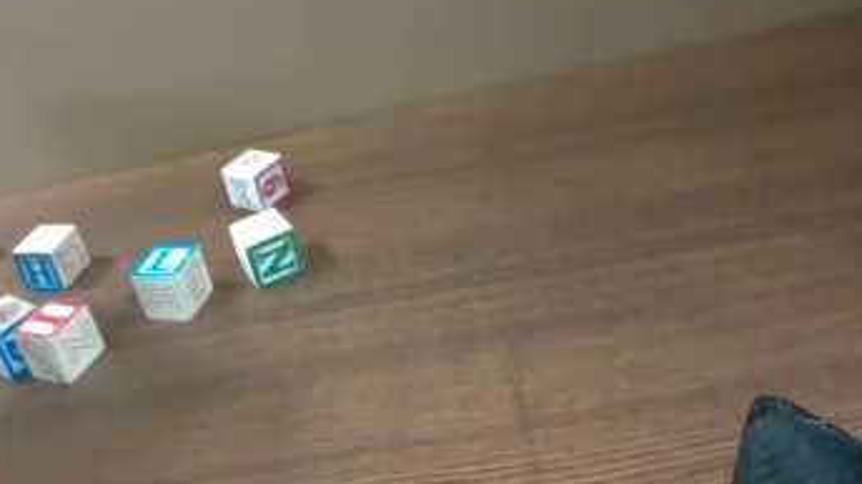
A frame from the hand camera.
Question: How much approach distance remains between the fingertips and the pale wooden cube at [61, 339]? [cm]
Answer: 25.8

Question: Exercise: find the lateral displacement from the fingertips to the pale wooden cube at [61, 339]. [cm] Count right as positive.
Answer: -14.6

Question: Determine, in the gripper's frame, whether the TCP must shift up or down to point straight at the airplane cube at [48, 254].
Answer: down

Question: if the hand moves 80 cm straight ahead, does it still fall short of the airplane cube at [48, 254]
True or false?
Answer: False.

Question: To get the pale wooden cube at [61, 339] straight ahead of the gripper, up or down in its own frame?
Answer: down

